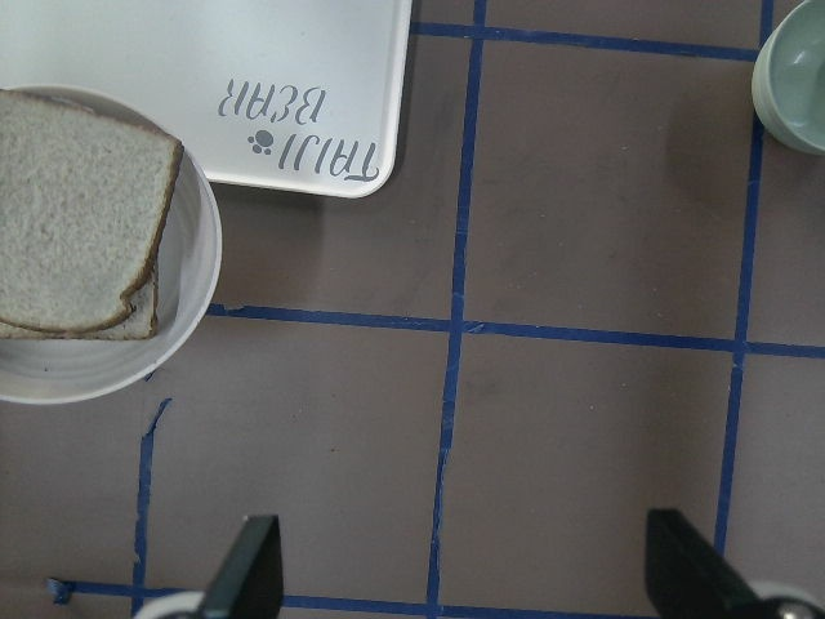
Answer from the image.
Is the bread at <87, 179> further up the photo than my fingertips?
yes
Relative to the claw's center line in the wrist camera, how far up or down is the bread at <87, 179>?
up by 0.111 metres
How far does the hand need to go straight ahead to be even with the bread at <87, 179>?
~0.197 metres
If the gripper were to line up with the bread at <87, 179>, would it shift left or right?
left
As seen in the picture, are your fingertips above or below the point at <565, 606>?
above
